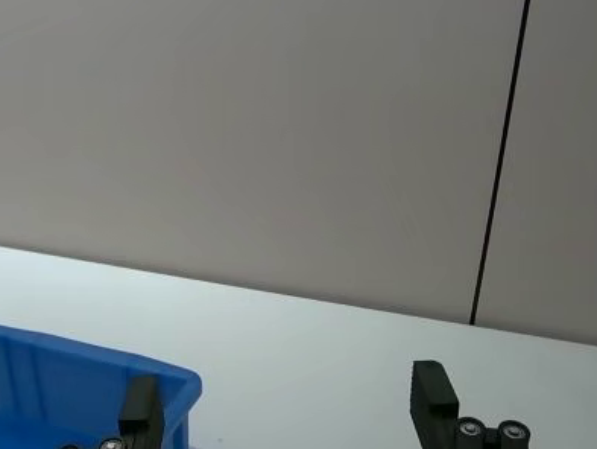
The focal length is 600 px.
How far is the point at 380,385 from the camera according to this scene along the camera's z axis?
0.483 m

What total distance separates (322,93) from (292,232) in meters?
0.140

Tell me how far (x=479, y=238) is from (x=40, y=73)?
0.462 m

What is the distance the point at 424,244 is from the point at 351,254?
7.1 centimetres

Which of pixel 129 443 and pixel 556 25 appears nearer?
pixel 129 443

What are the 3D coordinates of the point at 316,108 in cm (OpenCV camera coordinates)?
(1.6, -10.5, 54.7)

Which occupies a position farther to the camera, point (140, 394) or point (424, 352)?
point (424, 352)

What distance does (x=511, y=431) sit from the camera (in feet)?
0.474

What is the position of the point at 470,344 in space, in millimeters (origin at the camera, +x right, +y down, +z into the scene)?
(154, 108, 544)

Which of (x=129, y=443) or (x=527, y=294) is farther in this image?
(x=527, y=294)

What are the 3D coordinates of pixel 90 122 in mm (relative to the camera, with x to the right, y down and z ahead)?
(-215, -105, 607)

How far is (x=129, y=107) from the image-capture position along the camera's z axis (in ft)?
1.940

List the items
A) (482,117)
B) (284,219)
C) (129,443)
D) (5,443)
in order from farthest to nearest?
(284,219)
(482,117)
(5,443)
(129,443)

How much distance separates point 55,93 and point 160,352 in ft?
0.964

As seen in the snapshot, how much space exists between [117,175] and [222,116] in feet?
0.450

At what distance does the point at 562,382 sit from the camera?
497 mm

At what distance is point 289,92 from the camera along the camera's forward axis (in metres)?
0.548

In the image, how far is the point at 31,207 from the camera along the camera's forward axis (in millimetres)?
664

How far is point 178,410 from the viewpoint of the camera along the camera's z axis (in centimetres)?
34.1

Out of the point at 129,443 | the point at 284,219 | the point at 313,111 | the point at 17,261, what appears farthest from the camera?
the point at 17,261

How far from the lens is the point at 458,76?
505mm

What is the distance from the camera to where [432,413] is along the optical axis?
154 millimetres

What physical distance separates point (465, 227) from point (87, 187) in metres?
0.391
